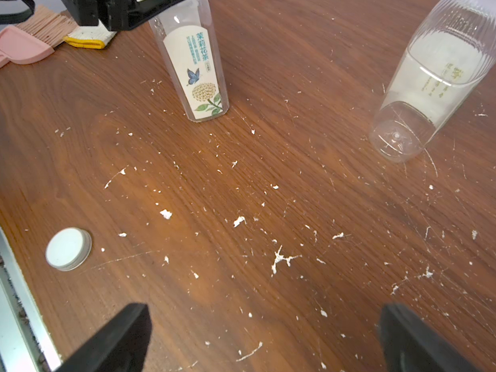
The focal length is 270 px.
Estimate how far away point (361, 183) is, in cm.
31.8
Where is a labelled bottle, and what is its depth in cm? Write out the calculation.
Pixel: (459, 40)
Opposite edges: (428, 15), (494, 62)
Span in the image = √((494 - 428)² + (62 - 15)²) = 81 px
True span ≈ 6.2 cm
Distance from the camera = focal length · true span / span in the image = 270 · 6.2 / 81 = 20.7 cm
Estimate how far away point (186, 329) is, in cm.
25.1
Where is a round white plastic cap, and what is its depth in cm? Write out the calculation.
Pixel: (67, 252)
Opposite edges: (48, 242), (87, 255)
Span in the image = √((87 - 48)² + (255 - 242)²) = 41 px
True span ≈ 4.6 cm
Distance from the camera = focal length · true span / span in the image = 270 · 4.6 / 41 = 30.3 cm
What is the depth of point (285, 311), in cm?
25.5
